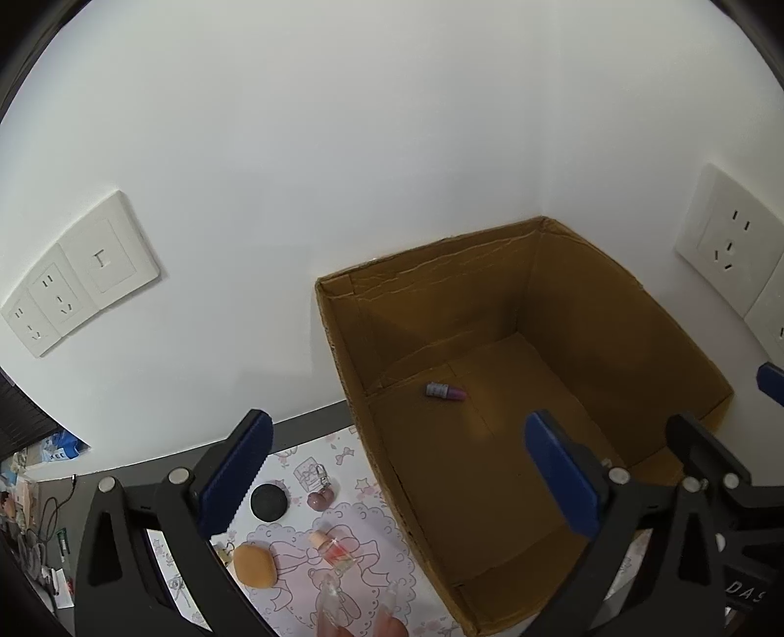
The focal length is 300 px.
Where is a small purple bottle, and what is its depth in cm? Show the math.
Position in the image: (445, 391)
Opposite edges: (425, 388), (465, 395)
Size in pixels = sqrt((465 - 425)^2 + (395 - 388)^2) = 41 px
Real size: about 5.4 cm
Depth = focal length * real size / size in pixels = 300 * 5.4 / 41 = 39.5 cm
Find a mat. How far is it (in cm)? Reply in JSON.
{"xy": [343, 456], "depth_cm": 36.1}
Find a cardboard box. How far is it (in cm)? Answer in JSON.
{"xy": [564, 304], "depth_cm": 32.9}
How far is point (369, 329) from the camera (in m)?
0.325
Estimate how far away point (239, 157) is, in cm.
16.5
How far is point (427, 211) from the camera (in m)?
0.259
